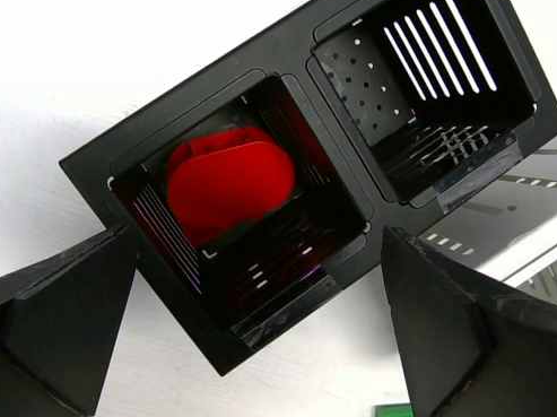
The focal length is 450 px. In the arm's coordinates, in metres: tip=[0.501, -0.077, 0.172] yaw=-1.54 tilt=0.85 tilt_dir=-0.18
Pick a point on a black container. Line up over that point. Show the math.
Black container: at (400, 88)
Spot straight below the gripper: (231, 212)
Gap right in the image ≈ 0.119 m
Gap up in the image ≈ 0.071 m
Image right, in the arm's axes = (cos(yaw), sin(yaw)) = (cos(-1.54), sin(-1.54)) = (0.031, -1.000)
Image up, in the arm's axes = (-sin(yaw), cos(yaw)) = (1.000, 0.031)
Move = gap right × image right + gap up × image up = 0.119 × (0.031, -1.000) + 0.071 × (1.000, 0.031) = (0.075, -0.117) m
Target = tip + move = (0.501, -0.077) + (0.075, -0.117) = (0.576, -0.194) m
Length of the move = √(0.075² + (-0.117)²) = 0.139 m
Lined up before moving (within 0.02 m)? 0.139 ≥ 0.02, so no
